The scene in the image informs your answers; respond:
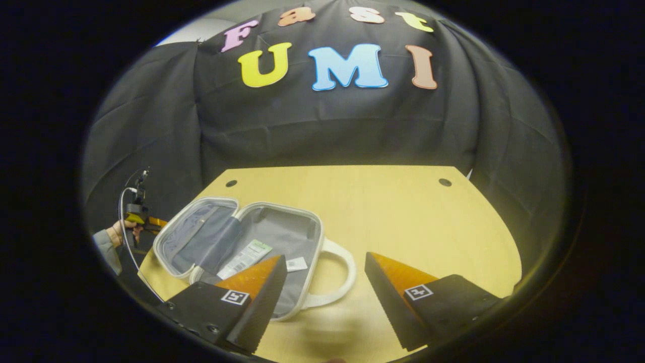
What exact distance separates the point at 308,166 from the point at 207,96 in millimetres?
847

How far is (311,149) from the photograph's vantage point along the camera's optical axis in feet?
2.588

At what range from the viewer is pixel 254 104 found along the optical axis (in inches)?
26.79

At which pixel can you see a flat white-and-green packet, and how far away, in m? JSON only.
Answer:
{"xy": [247, 257], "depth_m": 0.284}

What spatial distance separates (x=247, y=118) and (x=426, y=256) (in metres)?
0.987

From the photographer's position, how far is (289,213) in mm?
360

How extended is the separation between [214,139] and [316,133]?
0.655 meters

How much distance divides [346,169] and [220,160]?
0.810 metres

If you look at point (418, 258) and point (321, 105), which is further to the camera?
point (321, 105)

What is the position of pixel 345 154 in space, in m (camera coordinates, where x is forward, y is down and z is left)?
(0.781, -0.178, -0.104)

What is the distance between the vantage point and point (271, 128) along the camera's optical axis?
75.1 centimetres

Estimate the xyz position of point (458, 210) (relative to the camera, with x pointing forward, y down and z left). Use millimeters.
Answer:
(360, 85, -410)

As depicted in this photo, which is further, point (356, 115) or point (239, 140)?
point (239, 140)

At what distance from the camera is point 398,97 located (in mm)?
578

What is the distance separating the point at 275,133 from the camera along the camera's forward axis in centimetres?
76.3

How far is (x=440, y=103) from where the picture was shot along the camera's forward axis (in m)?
0.536

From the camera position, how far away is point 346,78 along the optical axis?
0.570m

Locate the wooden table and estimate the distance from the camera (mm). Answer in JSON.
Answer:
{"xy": [413, 217], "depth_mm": 381}

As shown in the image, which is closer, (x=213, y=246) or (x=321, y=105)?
(x=213, y=246)
